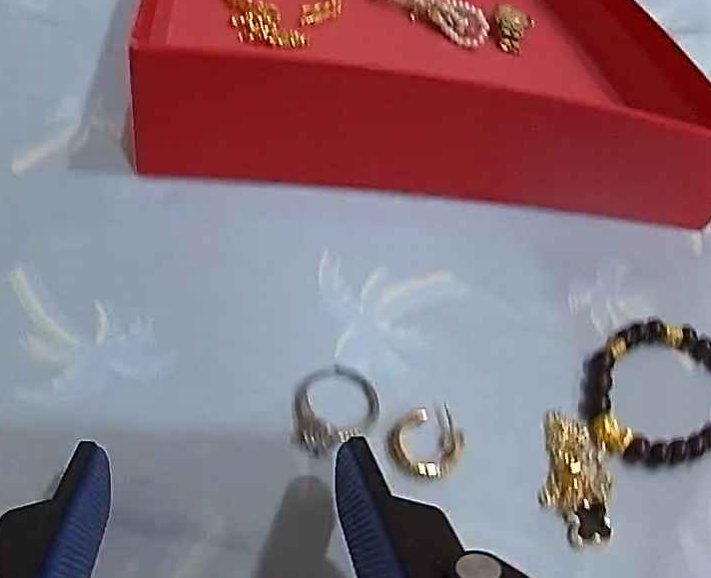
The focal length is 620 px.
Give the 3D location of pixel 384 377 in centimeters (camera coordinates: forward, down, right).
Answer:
(16.0, 2.3, 0.8)

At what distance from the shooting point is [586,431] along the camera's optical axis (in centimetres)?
16.2

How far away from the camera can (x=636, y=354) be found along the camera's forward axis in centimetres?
18.8

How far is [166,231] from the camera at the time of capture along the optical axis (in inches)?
6.88

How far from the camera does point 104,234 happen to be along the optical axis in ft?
0.553

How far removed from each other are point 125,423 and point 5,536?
58 millimetres

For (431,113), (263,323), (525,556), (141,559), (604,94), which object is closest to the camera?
(141,559)

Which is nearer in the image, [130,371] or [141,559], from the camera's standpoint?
[141,559]

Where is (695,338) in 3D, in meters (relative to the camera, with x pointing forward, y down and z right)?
(0.194, 0.017, 0.122)

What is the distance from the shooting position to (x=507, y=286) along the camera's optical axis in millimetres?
193

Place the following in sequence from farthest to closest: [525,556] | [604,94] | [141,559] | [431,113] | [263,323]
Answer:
[604,94] → [431,113] → [263,323] → [525,556] → [141,559]

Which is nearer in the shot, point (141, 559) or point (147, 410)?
point (141, 559)

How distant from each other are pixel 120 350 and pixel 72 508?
6.4cm

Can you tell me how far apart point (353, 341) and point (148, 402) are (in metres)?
0.056

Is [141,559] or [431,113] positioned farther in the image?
[431,113]

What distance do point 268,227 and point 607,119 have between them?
12.0 centimetres

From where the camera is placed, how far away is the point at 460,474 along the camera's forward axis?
0.146 metres

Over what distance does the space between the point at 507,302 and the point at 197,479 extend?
0.355 feet

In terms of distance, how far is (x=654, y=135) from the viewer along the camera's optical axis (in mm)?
198

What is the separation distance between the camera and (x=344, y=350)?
0.162m

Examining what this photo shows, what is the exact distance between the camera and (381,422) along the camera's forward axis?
0.494 ft

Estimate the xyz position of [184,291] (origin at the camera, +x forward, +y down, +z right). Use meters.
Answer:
(0.162, 0.001, -0.046)

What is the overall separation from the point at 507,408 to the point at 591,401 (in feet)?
0.093
